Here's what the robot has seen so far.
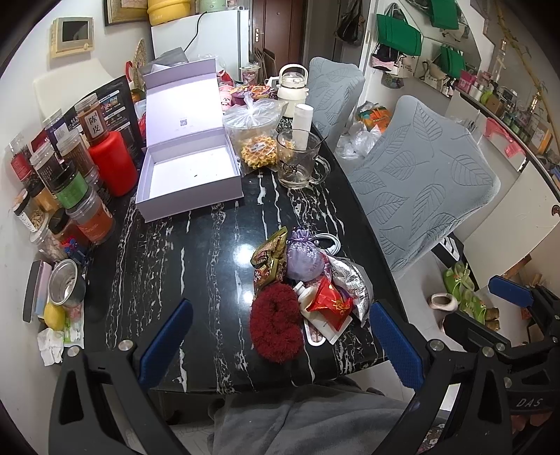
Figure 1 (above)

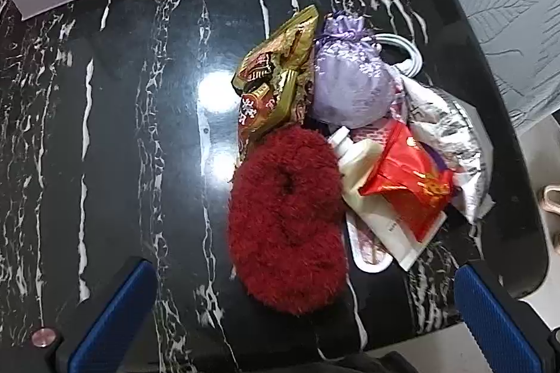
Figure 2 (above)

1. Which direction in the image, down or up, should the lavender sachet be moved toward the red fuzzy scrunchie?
down
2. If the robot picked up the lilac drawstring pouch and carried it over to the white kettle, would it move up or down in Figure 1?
up
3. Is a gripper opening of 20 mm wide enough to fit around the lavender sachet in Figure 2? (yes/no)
No
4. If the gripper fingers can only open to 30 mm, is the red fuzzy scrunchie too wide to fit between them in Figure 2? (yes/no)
Yes
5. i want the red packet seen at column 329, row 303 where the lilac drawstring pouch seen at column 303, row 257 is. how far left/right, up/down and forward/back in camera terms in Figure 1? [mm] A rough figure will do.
left: 31, up: 58, forward: 43
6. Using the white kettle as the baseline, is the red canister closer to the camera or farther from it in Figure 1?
closer
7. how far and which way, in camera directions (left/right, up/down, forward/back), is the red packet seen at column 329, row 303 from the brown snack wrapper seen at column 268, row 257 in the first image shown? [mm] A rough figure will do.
right: 82, down: 60, back: 23
